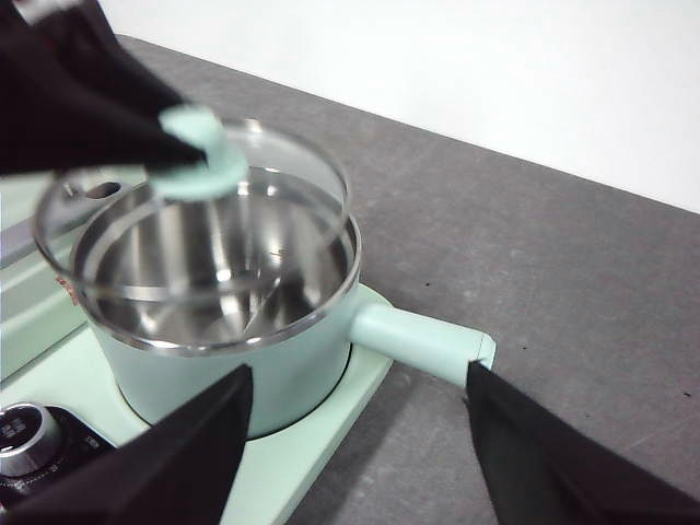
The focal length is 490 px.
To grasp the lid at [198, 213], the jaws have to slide left.
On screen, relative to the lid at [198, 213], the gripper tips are lower.
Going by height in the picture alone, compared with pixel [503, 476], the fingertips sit higher.
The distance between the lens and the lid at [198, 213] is 299 mm.
